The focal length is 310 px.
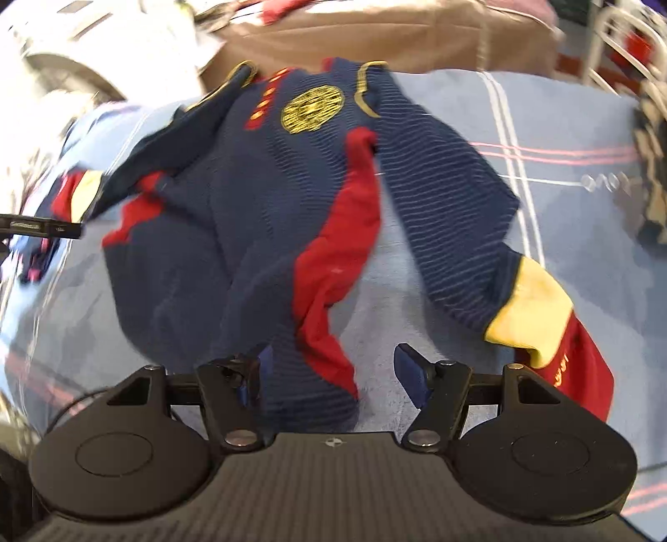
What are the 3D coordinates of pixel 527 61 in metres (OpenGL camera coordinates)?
(0.611, 0.702, -0.666)

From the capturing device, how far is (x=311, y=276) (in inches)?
8.46

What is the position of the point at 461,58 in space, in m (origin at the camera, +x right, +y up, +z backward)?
(0.385, 0.690, -0.730)

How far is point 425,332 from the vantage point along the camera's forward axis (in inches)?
8.38

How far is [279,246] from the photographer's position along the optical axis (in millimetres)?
242

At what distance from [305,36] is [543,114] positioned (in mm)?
852

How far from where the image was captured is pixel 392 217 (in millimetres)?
251

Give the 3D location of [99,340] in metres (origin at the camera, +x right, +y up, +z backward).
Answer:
(-0.273, -0.070, -0.269)

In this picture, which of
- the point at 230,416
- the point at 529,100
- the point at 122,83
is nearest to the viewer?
the point at 230,416

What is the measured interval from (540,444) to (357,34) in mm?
1057

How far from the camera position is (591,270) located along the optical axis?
20.4 cm

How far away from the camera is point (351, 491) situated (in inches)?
1.71

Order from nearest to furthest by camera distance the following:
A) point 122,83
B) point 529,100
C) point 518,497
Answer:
point 518,497 → point 529,100 → point 122,83

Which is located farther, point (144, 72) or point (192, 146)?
point (144, 72)

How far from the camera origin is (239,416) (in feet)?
0.21

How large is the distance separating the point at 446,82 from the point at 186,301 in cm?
41.3

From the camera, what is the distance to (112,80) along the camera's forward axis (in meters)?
0.54

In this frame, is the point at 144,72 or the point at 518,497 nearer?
the point at 518,497

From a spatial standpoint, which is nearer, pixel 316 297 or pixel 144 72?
pixel 316 297

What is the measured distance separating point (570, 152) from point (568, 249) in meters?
0.13

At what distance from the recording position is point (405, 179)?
0.25 metres

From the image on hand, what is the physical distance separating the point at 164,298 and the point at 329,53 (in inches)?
37.80

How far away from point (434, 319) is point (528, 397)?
14.2 cm
